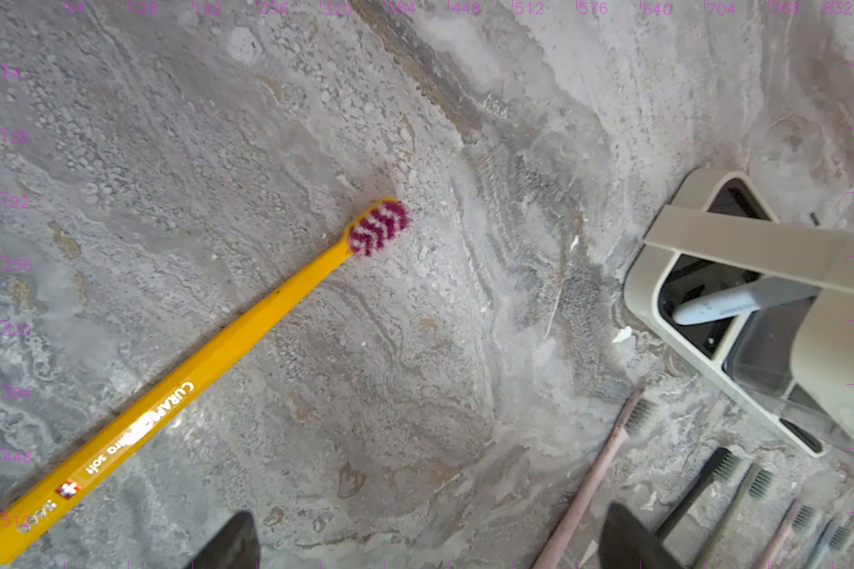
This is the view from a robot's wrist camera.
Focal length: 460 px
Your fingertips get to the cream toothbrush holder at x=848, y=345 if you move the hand 13.6 cm right, 0.0 cm up and 5.9 cm forward.
